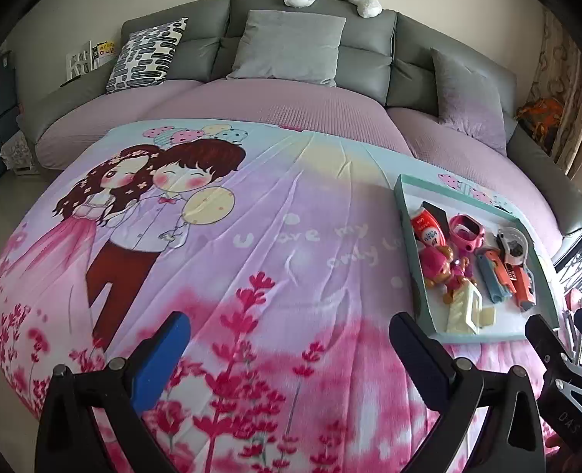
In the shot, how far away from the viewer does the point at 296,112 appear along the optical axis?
511 millimetres

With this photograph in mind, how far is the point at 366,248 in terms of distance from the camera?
249 millimetres

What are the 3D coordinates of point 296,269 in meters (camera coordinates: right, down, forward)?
(0.005, 0.031, 0.223)

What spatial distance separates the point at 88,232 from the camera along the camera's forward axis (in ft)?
0.706

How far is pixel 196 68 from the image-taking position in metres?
0.831

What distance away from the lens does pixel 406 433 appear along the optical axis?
12.0cm

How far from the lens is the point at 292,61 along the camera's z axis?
68.8 centimetres

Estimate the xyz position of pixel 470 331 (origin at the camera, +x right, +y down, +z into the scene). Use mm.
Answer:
(173, 88, 163)

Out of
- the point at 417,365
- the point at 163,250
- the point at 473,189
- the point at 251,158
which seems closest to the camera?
the point at 417,365

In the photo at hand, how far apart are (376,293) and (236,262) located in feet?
0.453

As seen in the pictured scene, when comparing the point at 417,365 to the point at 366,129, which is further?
the point at 366,129

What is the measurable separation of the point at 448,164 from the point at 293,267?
1.704 feet

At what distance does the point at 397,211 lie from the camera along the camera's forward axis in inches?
11.65

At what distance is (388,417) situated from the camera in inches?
5.15

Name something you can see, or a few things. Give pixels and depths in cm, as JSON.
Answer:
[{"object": "cartoon tablecloth", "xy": [251, 232], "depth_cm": 24.6}]

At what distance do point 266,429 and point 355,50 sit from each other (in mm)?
1171

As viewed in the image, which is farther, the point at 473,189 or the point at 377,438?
the point at 473,189

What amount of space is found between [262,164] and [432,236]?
244 mm
